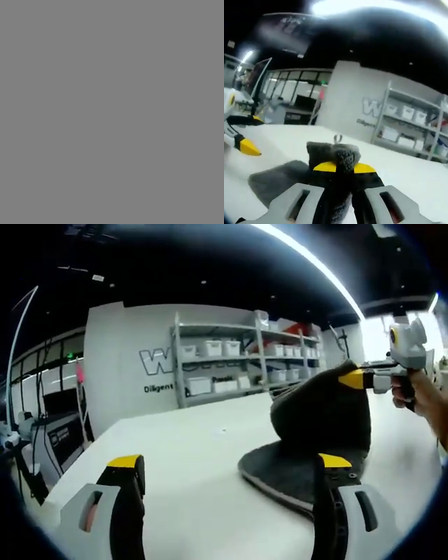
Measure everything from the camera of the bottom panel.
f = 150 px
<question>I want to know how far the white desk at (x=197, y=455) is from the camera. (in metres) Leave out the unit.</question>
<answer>0.31</answer>
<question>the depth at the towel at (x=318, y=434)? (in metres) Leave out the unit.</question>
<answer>0.22</answer>
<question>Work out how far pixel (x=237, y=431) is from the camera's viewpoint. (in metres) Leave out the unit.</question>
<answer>0.44</answer>
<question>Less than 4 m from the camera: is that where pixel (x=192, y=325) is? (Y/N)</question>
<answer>Y</answer>
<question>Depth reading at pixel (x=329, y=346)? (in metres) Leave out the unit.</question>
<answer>4.75</answer>
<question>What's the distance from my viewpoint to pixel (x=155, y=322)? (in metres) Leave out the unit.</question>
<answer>2.34</answer>
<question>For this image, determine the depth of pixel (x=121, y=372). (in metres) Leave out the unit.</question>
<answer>2.05</answer>
